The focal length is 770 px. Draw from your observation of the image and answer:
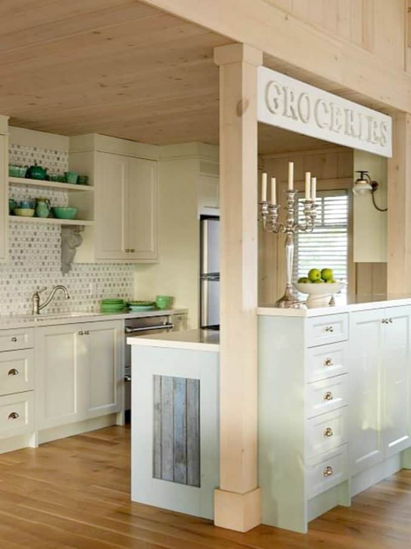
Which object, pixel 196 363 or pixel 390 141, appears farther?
pixel 390 141

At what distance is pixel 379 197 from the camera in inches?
226

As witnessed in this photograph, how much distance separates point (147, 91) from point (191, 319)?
250 cm

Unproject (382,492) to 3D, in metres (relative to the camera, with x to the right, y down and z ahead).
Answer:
(1.01, 1.24, 4.38)

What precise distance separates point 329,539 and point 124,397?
2.83 m

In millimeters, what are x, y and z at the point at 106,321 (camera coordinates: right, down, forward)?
(-768, 364, 5977)

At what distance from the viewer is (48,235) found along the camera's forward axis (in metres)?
6.30

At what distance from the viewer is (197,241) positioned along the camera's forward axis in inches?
266

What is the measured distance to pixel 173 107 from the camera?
5.33 m

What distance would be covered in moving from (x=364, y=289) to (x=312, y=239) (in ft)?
2.42

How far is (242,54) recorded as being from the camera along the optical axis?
3.68 meters

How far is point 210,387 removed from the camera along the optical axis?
3.84 meters

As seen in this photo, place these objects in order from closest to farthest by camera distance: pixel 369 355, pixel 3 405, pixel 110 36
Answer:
1. pixel 110 36
2. pixel 369 355
3. pixel 3 405

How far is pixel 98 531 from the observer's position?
373cm

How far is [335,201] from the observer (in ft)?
23.5

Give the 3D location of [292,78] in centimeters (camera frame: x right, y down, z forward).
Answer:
(48, -109, 425)

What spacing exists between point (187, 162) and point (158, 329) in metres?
1.50

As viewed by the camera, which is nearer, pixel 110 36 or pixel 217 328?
pixel 110 36

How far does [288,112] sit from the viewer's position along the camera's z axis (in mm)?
4066

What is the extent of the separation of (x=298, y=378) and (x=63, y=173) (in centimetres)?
344

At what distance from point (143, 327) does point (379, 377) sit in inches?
93.4

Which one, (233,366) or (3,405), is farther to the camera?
(3,405)

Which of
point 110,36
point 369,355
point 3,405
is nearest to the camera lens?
point 110,36
